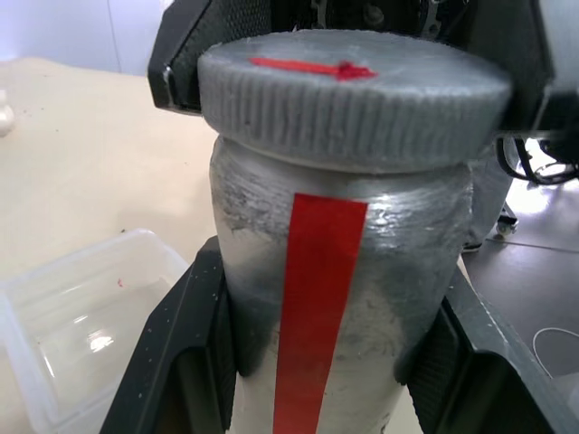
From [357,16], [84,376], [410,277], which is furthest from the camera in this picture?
[84,376]

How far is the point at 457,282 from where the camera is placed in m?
0.07

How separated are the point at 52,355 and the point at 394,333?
22.7cm

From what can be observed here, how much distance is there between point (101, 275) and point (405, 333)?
257 millimetres

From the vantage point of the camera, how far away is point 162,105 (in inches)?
2.40

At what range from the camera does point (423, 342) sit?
0.226 ft

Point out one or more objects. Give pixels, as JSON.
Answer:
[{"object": "clear box", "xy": [86, 316]}]

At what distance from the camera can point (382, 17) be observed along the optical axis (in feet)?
0.36

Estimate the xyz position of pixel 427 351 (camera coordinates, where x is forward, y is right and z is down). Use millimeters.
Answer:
(68, 27, 26)

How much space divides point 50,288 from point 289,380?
24.8 centimetres

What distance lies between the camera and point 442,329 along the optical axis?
64 millimetres

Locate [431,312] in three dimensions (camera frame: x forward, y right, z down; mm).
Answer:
(64, 25, 17)

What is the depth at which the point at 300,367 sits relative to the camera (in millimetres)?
65

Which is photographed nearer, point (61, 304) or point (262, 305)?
point (262, 305)

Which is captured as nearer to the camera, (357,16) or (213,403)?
(213,403)

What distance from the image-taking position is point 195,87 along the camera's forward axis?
61 mm

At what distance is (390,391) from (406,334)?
0.061 ft

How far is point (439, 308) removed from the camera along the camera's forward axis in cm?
6.5
